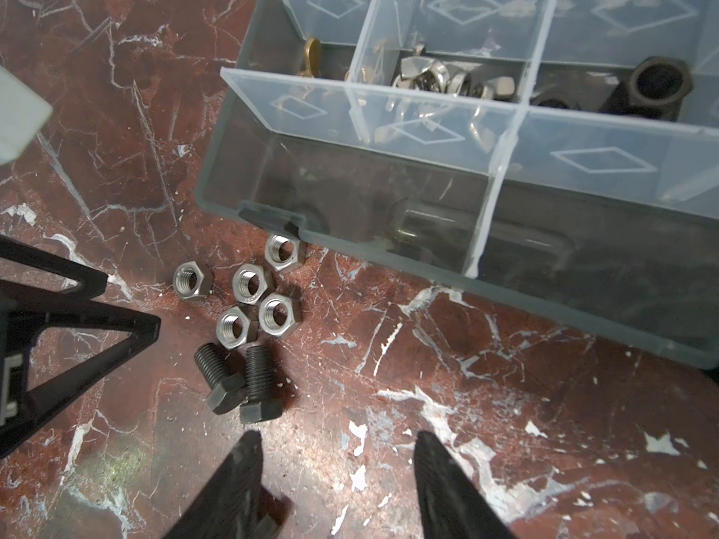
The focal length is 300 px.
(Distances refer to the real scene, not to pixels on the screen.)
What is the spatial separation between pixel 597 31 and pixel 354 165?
0.130 m

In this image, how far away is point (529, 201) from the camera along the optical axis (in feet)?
0.559

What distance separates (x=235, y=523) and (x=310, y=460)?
0.123 meters

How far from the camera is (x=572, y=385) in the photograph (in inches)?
6.22

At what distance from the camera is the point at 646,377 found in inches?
6.01

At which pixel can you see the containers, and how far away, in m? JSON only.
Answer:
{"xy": [380, 196], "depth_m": 0.191}

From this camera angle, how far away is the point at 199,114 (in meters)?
0.232

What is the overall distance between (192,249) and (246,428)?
0.125 meters

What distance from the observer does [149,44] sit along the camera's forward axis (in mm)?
254

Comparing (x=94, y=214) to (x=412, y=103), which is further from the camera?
(x=94, y=214)

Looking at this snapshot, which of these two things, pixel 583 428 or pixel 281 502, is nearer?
pixel 583 428

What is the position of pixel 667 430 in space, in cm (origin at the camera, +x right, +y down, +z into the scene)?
(13.8, 6.8, 14.8)

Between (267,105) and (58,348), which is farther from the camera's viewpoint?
(58,348)

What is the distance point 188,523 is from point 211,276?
17.2cm

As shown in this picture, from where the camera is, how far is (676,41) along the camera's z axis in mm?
149

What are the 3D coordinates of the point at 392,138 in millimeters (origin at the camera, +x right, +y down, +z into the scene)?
(17, -67, 169)

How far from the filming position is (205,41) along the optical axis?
0.787ft

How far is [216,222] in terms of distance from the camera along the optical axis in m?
0.216
